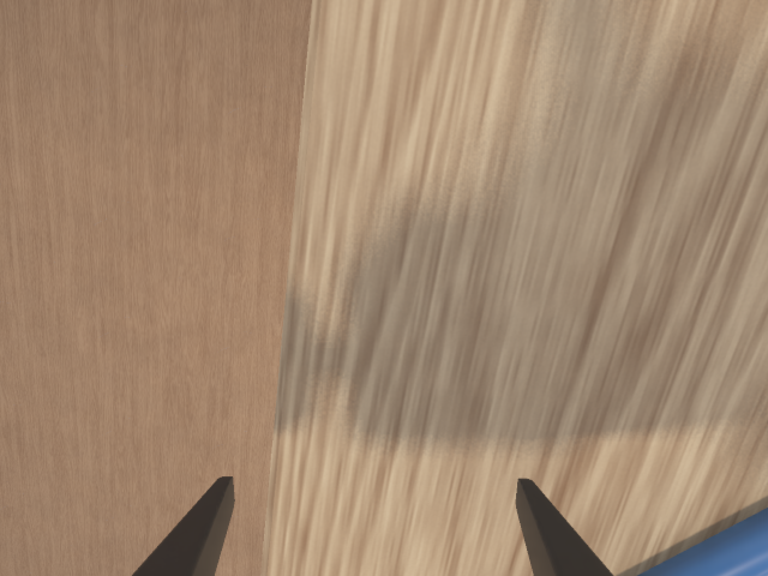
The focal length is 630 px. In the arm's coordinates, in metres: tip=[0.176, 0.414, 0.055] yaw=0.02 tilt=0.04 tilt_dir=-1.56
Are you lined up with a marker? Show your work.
Marker: pixel (724, 552)
Spot straight below the gripper: (376, 433)
Error right in the picture ≈ 0.090 m
Error up in the picture ≈ -0.029 m
Picture right, in the arm's axes = (cos(yaw), sin(yaw)) = (cos(0.02), sin(0.02)) = (1.000, 0.020)
Picture up, in the arm's axes = (-sin(yaw), cos(yaw)) = (-0.020, 1.000)
Move = error right × picture right + error up × picture up = 0.090 × (1.000, 0.020) + (-0.029) × (-0.020, 1.000) = (0.091, -0.027) m
Target = tip + move = (0.176, 0.414) + (0.091, -0.027) = (0.267, 0.387) m
Length of the move = √(0.091² + (-0.027)²) = 0.095 m
Lined up (within 0.02 m)? 0.095 ≥ 0.02, so no
